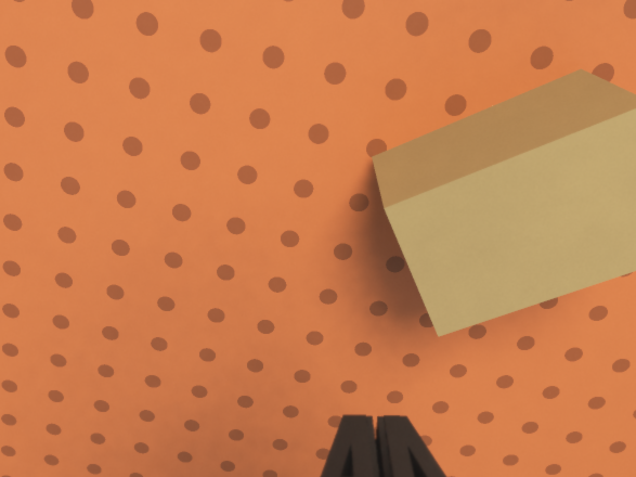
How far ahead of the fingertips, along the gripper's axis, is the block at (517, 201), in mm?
61 millimeters.
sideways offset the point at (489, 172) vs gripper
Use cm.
3.1 centimeters to the right.
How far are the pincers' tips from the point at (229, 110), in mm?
113 millimeters.
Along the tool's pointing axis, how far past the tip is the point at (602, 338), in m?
0.100 meters.
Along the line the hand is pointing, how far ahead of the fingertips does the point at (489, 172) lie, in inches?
2.4 inches.
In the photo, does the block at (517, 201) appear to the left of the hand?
No.
